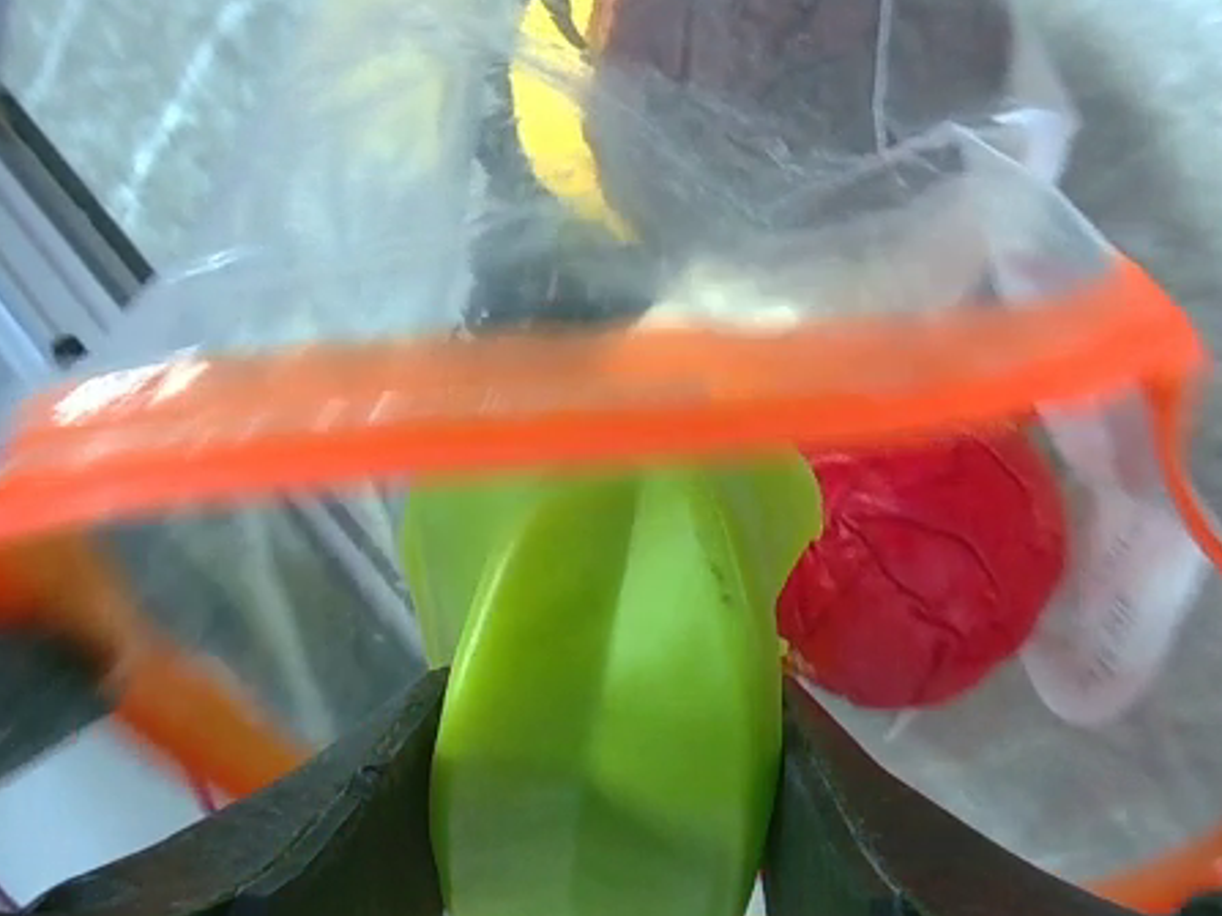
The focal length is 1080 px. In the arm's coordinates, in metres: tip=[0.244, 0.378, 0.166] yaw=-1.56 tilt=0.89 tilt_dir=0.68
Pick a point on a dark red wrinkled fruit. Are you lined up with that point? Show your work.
Dark red wrinkled fruit: at (925, 583)
Going straight down, the gripper lands at: (854, 594)
Error right in the picture ≈ 0.012 m
Error up in the picture ≈ 0.003 m
Picture right, in the arm's axes = (cos(yaw), sin(yaw)) = (cos(-1.56), sin(-1.56)) = (0.011, -1.000)
Picture up, in the arm's axes = (-sin(yaw), cos(yaw)) = (1.000, 0.011)
Move = error right × picture right + error up × picture up = 0.012 × (0.011, -1.000) + 0.003 × (1.000, 0.011) = (0.003, -0.012) m
Target = tip + move = (0.244, 0.378) + (0.003, -0.012) = (0.247, 0.366) m
Length of the move = √(0.003² + (-0.012)²) = 0.012 m
Lined up (within 0.02 m)? 0.012 < 0.02, so yes
